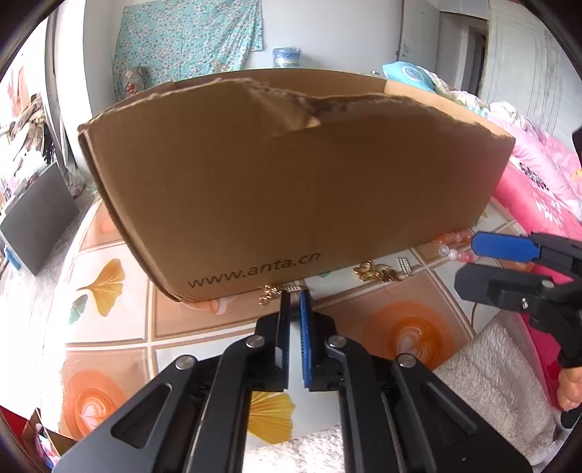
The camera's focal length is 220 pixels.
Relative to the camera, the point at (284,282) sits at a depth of 5.4 inches.
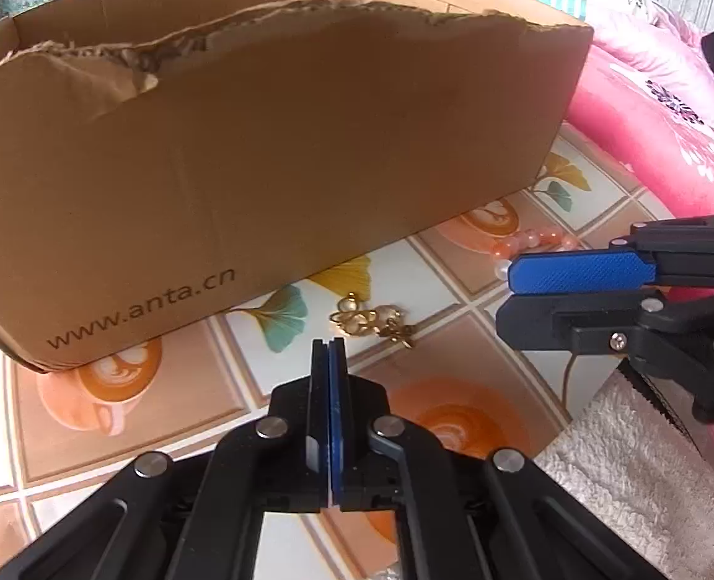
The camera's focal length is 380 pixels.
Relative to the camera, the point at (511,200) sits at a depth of 8.4 inches.
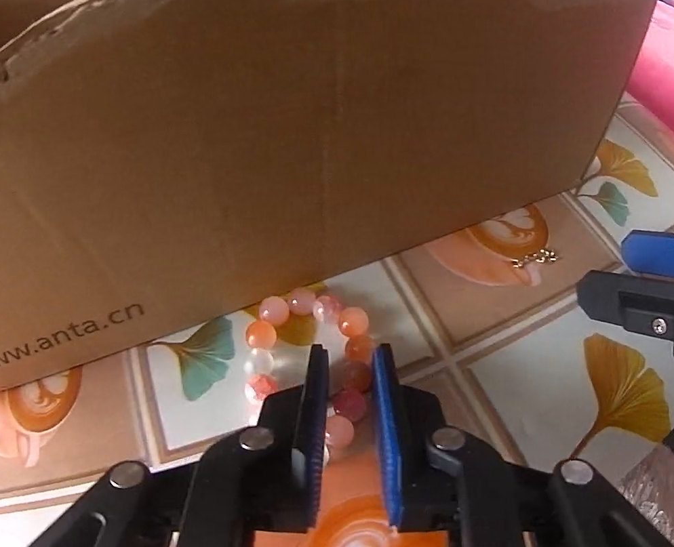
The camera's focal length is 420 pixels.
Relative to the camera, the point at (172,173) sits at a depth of 3.4 inches.
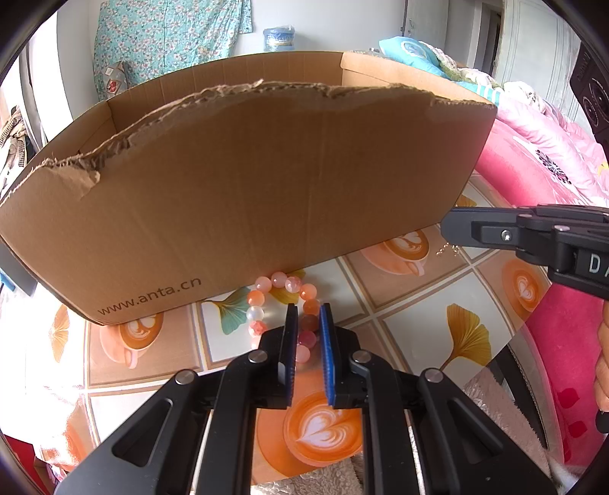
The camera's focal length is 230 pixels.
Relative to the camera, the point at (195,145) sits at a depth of 2.5 inches.
